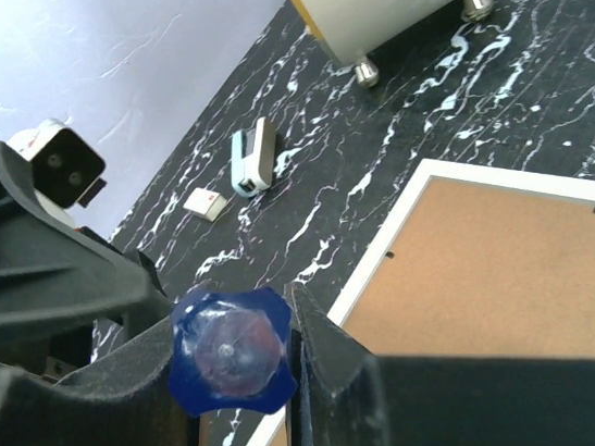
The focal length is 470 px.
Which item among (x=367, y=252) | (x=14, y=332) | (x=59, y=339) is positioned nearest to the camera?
(x=14, y=332)

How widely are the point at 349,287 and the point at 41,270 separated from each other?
247 mm

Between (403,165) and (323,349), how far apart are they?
36.7 centimetres

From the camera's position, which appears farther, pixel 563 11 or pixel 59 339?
pixel 563 11

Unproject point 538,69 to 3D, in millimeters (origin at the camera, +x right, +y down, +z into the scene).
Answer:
(204, -130, 412)

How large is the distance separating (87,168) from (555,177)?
31.3 cm

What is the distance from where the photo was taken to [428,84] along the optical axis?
48.0 centimetres

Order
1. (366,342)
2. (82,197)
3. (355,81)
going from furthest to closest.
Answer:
(355,81), (366,342), (82,197)

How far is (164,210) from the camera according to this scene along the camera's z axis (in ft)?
2.10

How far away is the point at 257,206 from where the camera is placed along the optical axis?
1.728ft

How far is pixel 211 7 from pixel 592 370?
0.82 meters

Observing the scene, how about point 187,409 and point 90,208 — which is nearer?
point 187,409

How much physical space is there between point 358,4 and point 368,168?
0.482 ft

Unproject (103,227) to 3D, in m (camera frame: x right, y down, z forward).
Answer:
(-0.293, 0.008, 0.699)

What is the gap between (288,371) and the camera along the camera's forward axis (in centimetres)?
9.6

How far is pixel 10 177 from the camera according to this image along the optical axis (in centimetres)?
20.4

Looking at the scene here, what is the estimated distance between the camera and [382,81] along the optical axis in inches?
20.73

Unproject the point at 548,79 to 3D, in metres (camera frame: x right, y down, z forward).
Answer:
(0.206, -0.117, 0.399)

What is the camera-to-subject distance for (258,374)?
3.58 inches

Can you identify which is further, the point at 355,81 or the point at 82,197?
the point at 355,81

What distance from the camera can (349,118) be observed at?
52.3cm

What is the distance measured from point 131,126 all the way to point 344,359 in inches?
27.26

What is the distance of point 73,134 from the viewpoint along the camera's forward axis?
28.0cm
